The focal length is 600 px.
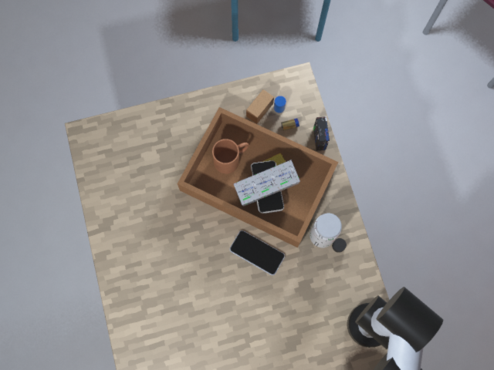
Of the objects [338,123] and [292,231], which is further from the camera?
[338,123]

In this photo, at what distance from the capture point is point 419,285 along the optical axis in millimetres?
2464

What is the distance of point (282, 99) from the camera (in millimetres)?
1790

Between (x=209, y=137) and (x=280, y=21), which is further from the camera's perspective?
(x=280, y=21)

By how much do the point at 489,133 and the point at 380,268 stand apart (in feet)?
2.586

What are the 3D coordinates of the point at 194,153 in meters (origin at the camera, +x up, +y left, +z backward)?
(0.089, 0.151, -1.715)

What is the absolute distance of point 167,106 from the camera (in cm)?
183.4

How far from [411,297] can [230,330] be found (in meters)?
0.613

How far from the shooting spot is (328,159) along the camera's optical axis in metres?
1.713

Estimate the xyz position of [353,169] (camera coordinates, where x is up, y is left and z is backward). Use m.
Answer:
(0.065, -0.461, -2.597)

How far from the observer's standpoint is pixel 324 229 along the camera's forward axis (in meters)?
1.589

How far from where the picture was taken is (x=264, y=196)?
5.408 ft

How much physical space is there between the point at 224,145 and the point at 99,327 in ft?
3.577

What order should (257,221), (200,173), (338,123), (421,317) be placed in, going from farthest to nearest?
(338,123), (200,173), (257,221), (421,317)

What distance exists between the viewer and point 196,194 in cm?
170.3

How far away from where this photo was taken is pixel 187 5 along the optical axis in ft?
9.217

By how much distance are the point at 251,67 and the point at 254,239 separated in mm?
1221
